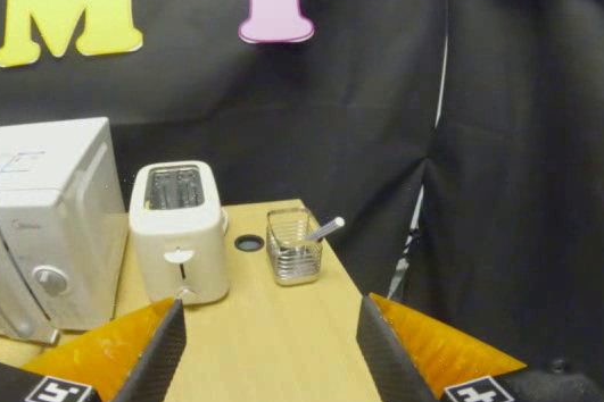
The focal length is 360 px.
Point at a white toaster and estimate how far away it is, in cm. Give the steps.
Location: (178, 215)
Endpoints: (130, 234), (225, 231)
Apparent span = √((225 - 130)² + (234 - 231)²) = 95 px
True span ≈ 12.0 cm
Depth = focal length · true span / apparent span = 360 · 12.0 / 95 = 45.5 cm
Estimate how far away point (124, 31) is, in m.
0.72
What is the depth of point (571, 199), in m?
0.48
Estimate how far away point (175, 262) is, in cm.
43.1
